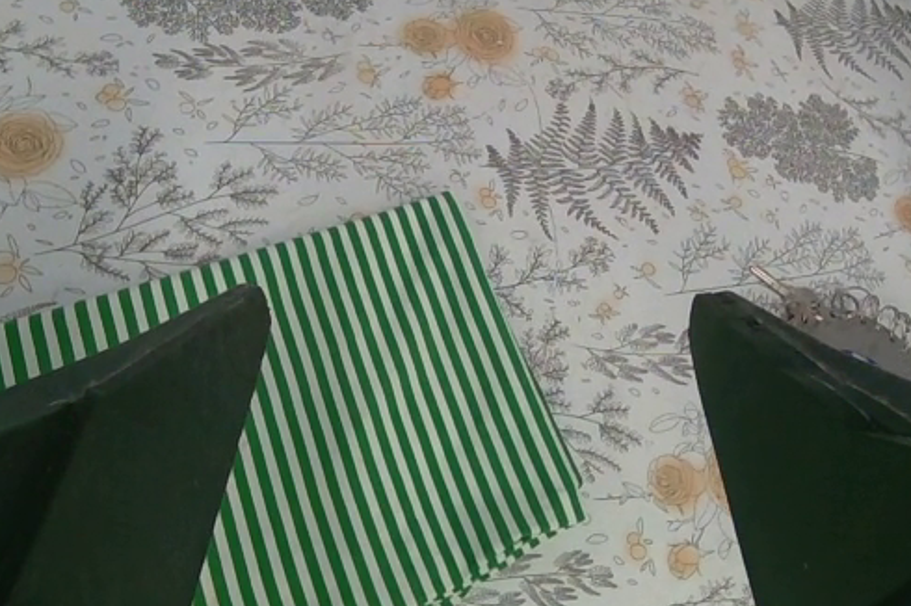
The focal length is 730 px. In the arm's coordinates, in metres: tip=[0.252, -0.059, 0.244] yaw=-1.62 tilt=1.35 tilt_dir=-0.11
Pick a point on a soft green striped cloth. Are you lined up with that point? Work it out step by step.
Soft green striped cloth: at (404, 465)
Where the gripper would land if lowered straight down: (361, 460)
Offset right in the picture ≈ 0.021 m
Offset up in the picture ≈ -0.001 m
Picture right, in the arm's axes = (cos(yaw), sin(yaw)) = (cos(-1.62), sin(-1.62)) = (-0.049, -0.999)
Picture up, in the arm's axes = (-sin(yaw), cos(yaw)) = (0.999, -0.049)
Move = offset right × picture right + offset up × picture up = 0.021 × (-0.049, -0.999) + (-0.001) × (0.999, -0.049) = (-0.002, -0.021) m
Goal = tip + move = (0.252, -0.059) + (-0.002, -0.021) = (0.250, -0.080) m
Length of the move = √((-0.002)² + (-0.021)²) = 0.021 m
Lined up (within 0.02 m)? 0.021 ≥ 0.02, so no
